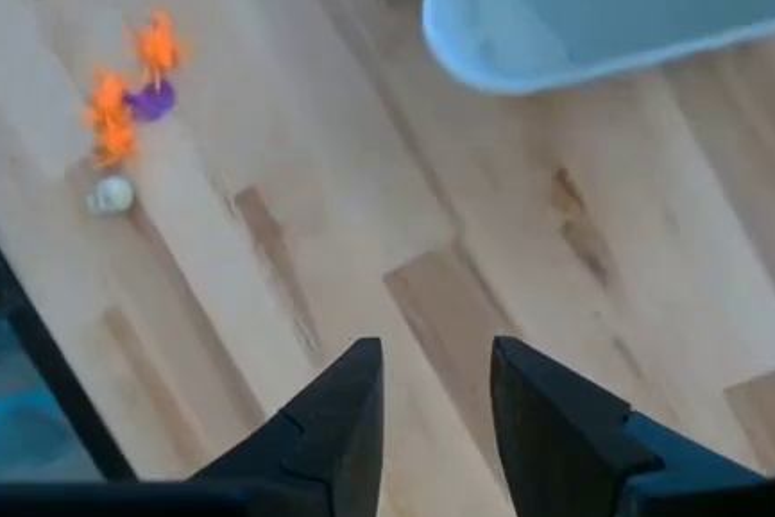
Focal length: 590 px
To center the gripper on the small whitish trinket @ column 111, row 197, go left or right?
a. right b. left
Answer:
b
